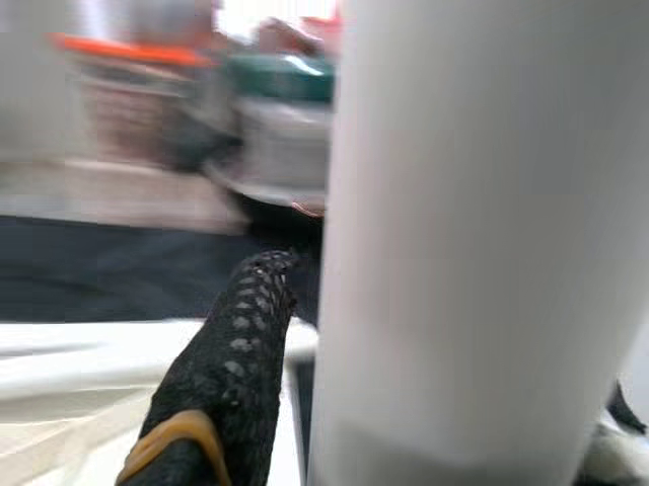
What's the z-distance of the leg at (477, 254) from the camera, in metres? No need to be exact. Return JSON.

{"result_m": 0.04}

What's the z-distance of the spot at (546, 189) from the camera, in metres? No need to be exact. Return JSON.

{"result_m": 0.04}

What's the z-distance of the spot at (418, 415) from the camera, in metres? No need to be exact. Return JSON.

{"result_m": 0.05}

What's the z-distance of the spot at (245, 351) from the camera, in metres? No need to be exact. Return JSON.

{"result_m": 0.06}

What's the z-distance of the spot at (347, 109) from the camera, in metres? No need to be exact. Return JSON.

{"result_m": 0.05}

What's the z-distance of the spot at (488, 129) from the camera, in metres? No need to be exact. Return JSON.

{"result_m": 0.04}

